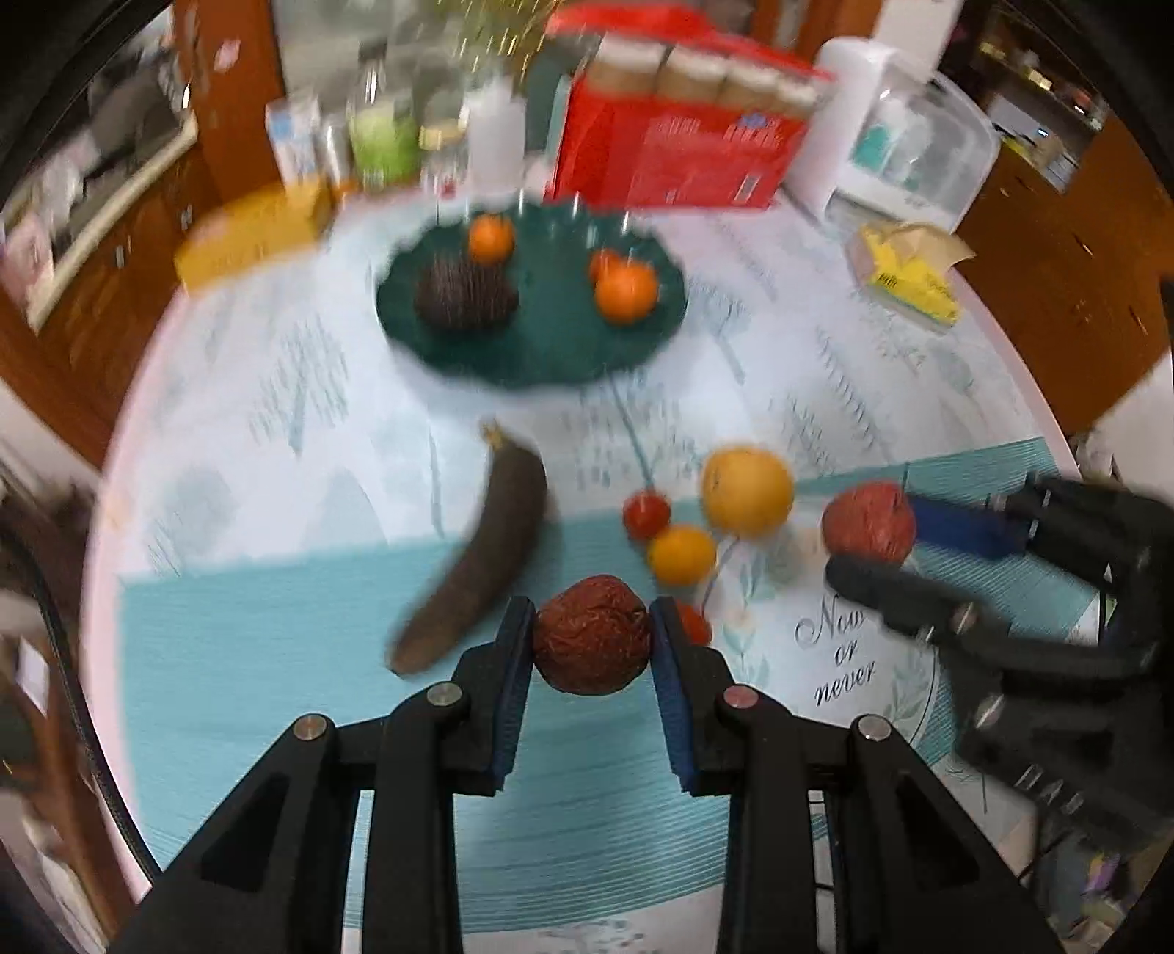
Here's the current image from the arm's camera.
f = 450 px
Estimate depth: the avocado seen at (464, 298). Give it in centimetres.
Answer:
~26 centimetres
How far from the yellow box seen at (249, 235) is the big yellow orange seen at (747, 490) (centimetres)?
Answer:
~50 centimetres
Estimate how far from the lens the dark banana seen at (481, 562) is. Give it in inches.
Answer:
~8 inches
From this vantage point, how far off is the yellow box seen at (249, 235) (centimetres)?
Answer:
~30 centimetres
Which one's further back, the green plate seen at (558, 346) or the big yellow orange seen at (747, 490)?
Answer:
The green plate
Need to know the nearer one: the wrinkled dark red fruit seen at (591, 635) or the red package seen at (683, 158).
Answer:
The wrinkled dark red fruit
